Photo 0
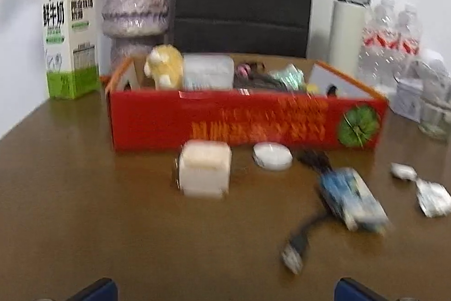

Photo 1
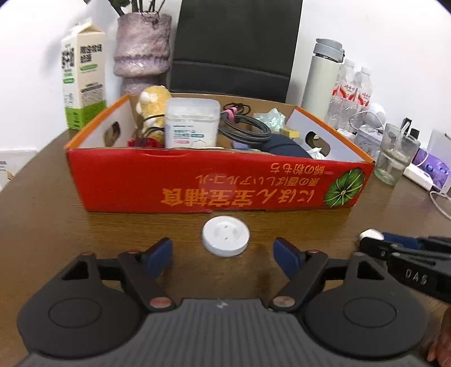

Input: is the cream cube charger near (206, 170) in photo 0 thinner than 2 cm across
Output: No.
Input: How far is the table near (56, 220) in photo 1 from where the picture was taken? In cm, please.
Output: 16.5
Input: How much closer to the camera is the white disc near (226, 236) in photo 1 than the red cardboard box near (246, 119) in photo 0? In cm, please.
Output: 18.4
